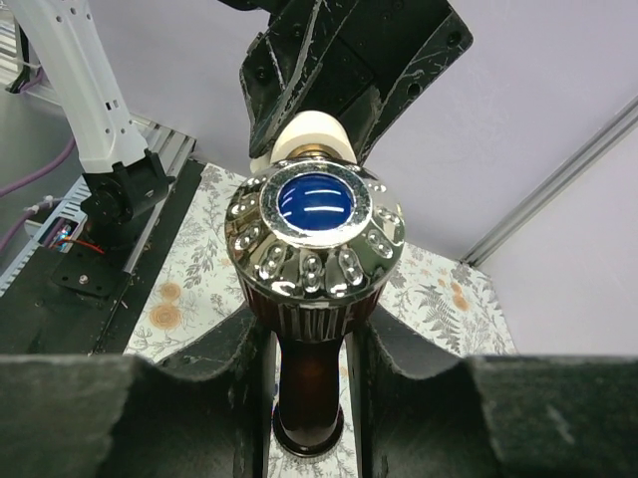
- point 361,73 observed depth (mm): 223
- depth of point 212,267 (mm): 604
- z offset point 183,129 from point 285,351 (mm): 682
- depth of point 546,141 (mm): 777
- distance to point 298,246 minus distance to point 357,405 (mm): -28
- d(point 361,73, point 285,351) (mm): 177
